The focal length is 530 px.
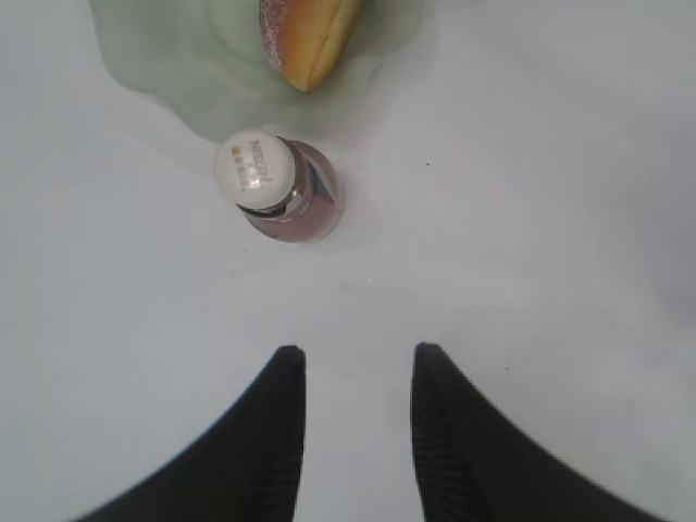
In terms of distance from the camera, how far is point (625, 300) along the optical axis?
1.194 feet

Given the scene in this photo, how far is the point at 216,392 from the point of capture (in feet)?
1.251

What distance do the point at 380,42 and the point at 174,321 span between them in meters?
0.235

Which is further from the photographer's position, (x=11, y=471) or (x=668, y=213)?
(x=11, y=471)

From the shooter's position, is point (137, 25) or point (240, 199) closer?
point (240, 199)

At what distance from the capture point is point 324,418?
14.82 inches

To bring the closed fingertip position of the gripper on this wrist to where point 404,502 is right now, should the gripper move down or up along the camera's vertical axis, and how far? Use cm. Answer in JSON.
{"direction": "down", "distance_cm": 14.8}

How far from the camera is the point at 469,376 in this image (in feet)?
1.215

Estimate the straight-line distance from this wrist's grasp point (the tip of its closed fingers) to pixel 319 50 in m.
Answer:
0.253

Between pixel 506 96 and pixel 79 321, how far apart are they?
340mm

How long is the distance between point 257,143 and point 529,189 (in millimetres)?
224

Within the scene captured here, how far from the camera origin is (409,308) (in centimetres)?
37.3

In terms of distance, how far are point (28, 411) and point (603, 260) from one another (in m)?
0.419

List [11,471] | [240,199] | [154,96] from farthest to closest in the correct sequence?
[11,471] → [154,96] → [240,199]

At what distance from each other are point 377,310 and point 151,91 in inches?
8.01

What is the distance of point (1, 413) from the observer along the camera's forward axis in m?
0.391

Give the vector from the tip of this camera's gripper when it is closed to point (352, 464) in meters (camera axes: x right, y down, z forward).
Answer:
(0.001, 0.122, 0.255)

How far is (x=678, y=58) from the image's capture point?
363mm

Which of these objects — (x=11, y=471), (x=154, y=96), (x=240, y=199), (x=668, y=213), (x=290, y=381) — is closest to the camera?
(x=290, y=381)

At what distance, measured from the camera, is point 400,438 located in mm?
373

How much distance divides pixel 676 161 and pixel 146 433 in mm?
412

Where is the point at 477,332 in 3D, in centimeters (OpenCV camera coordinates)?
(8.9, 6.1, 37.0)

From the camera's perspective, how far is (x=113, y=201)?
0.387m

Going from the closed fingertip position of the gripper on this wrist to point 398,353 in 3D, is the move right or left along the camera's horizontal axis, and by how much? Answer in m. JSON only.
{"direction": "right", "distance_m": 0.033}

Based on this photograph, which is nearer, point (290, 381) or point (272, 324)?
point (290, 381)

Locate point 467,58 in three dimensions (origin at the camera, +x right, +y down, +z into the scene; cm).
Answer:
(8.2, -12.8, 37.2)

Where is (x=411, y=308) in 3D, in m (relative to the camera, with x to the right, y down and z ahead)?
(0.044, 0.045, 0.373)
